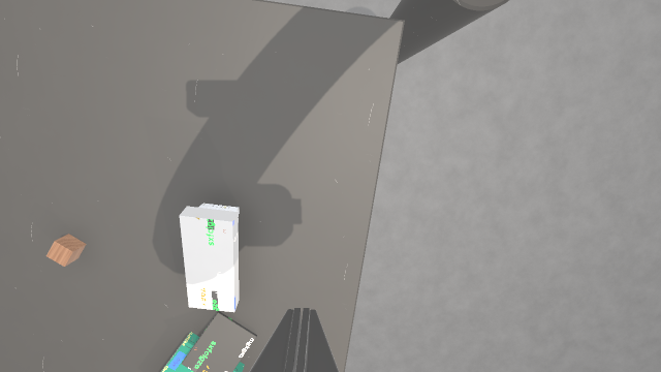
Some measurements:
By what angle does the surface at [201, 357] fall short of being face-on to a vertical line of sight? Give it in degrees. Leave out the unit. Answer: 20
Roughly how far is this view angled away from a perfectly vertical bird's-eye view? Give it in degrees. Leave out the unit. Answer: 14
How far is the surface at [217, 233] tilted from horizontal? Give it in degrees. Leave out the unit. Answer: 13
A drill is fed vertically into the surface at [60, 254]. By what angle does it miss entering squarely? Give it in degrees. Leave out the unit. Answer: 0
